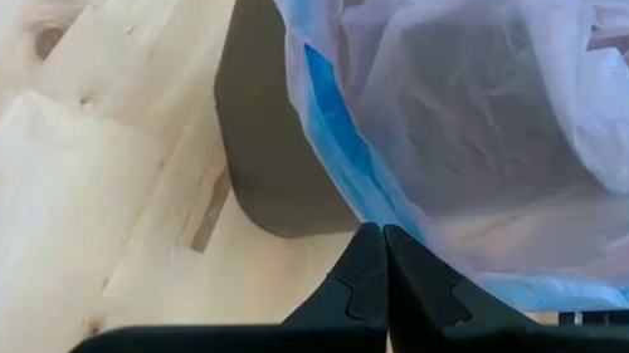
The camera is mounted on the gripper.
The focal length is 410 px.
### I'd like the distance from the camera to the surface at (69, 11). No need to be exact. Reply in plain English.
I'd say 27 cm.

### I'd like the distance from the camera to the surface at (43, 37). No need to be exact. Reply in plain English.
I'd say 26 cm.

### I'd like the distance from the camera to the surface at (136, 230). No need to be exact. Reply in plain English.
I'd say 26 cm.

